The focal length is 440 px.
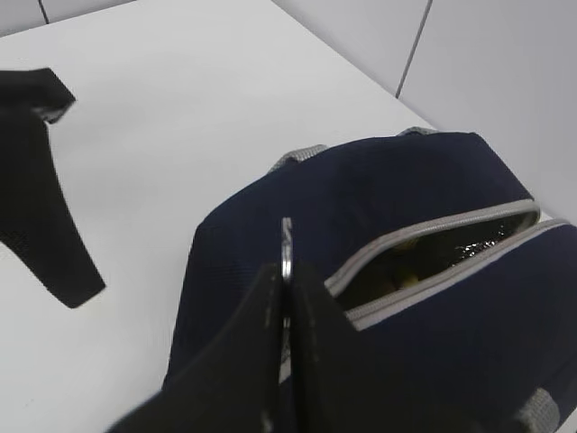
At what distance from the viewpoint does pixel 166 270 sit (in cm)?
43.6

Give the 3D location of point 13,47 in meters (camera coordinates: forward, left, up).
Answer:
(0.651, 0.406, 0.223)

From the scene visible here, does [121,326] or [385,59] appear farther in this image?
[385,59]

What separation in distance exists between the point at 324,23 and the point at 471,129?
30.1 centimetres

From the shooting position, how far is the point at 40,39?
26.36 inches

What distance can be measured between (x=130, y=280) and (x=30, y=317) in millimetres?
86

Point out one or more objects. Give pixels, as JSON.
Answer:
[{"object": "banana", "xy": [407, 280]}]

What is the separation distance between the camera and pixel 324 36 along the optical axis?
2.379 feet

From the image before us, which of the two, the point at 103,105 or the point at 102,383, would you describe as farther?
the point at 103,105

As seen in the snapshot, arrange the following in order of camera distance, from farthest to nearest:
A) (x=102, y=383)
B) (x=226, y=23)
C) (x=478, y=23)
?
1. (x=226, y=23)
2. (x=478, y=23)
3. (x=102, y=383)

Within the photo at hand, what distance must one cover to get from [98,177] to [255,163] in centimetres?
17.9

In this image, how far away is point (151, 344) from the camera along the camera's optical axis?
385 mm

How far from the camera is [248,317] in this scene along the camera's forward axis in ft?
0.291

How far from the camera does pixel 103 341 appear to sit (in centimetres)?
38.3

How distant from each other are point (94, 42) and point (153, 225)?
0.366 meters

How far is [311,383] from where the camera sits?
0.068 m

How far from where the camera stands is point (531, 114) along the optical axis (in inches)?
19.35

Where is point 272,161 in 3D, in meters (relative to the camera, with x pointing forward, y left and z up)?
(0.542, 0.022, 0.047)
